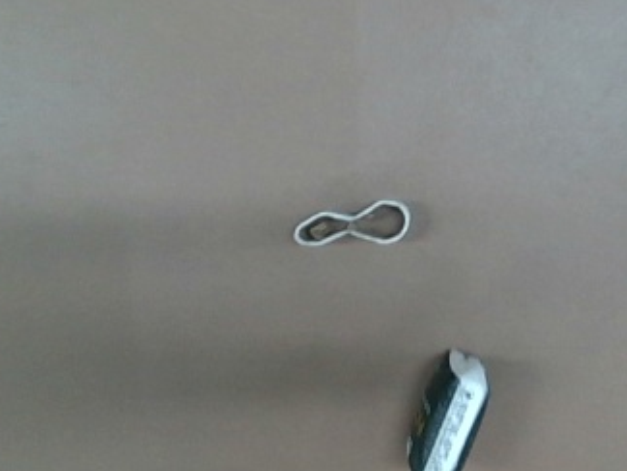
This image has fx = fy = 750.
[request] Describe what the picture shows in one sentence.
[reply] A pale loop pinched in the middle like a figure eight lies on a plain brownish-grey surface, with a dark and silvery object partly in view at the bottom edge.
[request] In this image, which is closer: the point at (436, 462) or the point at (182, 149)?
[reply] the point at (436, 462)
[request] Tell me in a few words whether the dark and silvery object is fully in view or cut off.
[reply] Cut off by the bottom edge
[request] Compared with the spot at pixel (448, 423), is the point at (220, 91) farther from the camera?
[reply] yes
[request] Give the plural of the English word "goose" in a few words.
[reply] The plural is "geese"
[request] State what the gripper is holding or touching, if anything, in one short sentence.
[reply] No gripper is visible, and nothing in view appears to be held.
